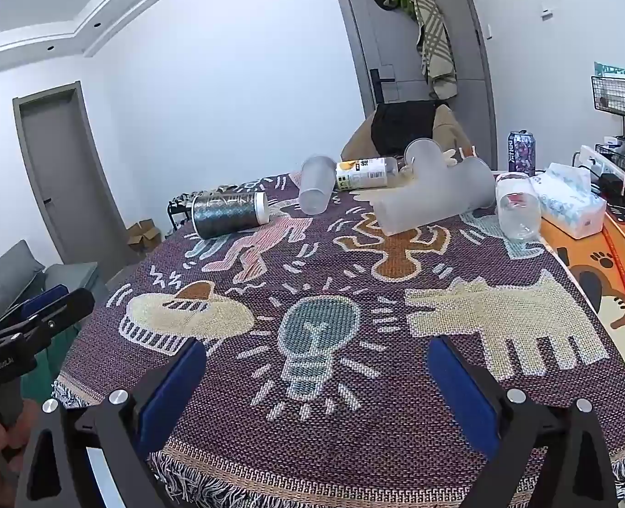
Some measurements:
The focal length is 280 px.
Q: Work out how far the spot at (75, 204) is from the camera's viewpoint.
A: 182.4 cm.
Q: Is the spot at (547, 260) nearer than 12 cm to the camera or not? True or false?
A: False.
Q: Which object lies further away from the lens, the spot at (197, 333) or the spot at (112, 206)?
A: The spot at (112, 206).
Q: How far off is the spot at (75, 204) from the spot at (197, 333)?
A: 257.3 cm.
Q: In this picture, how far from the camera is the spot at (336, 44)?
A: 143.2 cm.
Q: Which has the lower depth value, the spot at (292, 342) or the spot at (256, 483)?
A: The spot at (256, 483).
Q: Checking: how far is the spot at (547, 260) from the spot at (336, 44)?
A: 180.1 cm.
